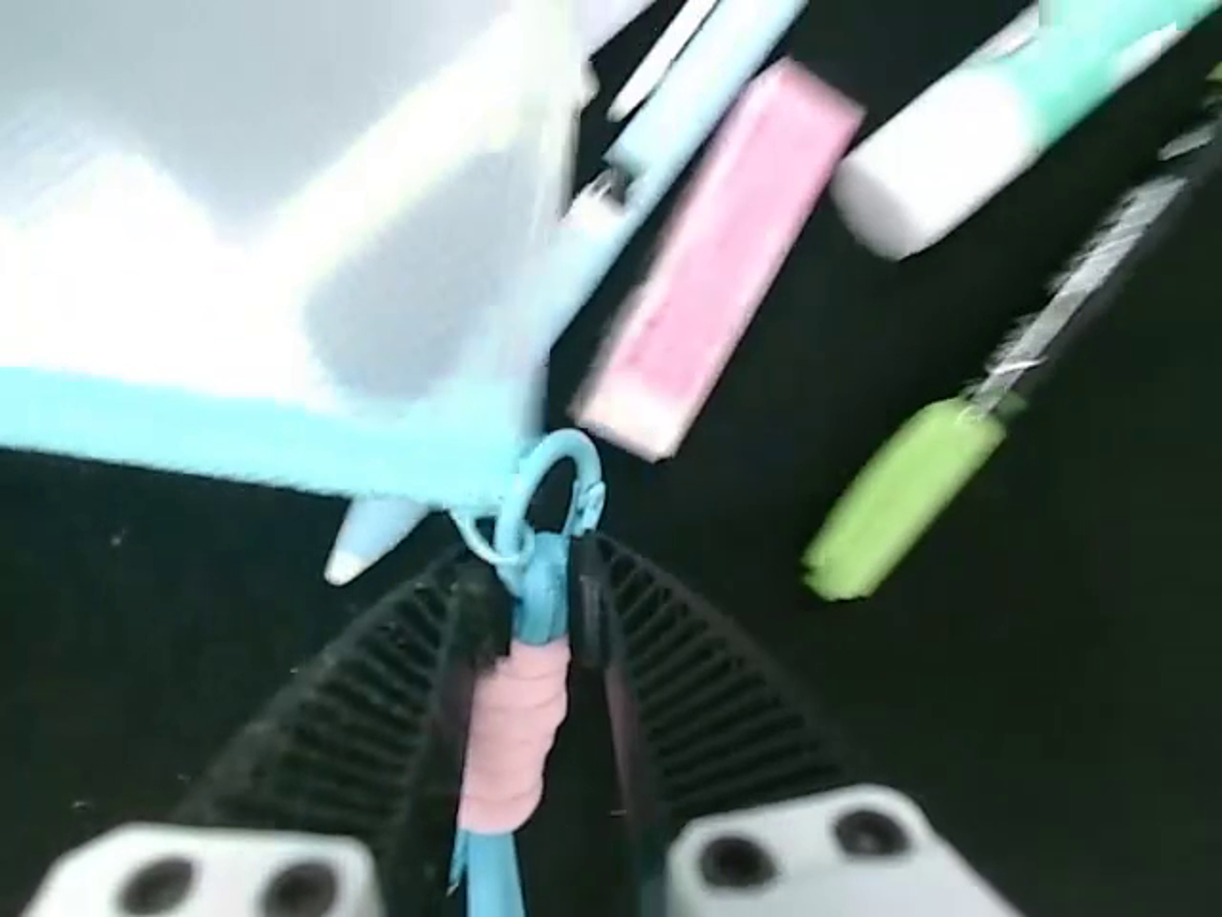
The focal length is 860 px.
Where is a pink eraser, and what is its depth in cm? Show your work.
Position in the image: (716, 258)
Endpoints: (667, 232), (769, 289)
Size in pixels = √((769 - 667)² + (289 - 232)²) = 117 px
True size ≈ 1.9 cm
Distance from the camera = focal length × true size / size in pixels = 860 × 1.9 / 117 = 14.0 cm
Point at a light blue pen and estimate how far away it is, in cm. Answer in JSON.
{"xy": [707, 86], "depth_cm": 14.2}
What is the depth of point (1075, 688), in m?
0.191
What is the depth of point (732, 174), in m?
0.140
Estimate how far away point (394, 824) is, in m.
0.085
